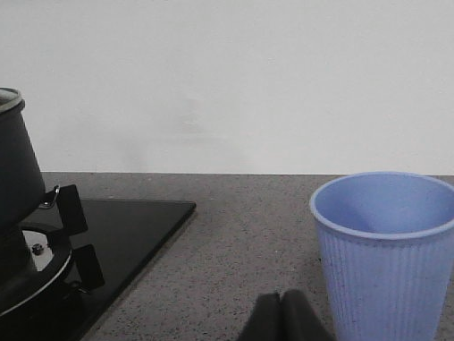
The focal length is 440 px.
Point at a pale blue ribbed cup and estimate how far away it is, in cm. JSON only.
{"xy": [388, 225], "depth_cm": 28.2}
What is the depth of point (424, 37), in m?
0.47
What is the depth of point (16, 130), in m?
0.35
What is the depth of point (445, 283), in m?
0.23
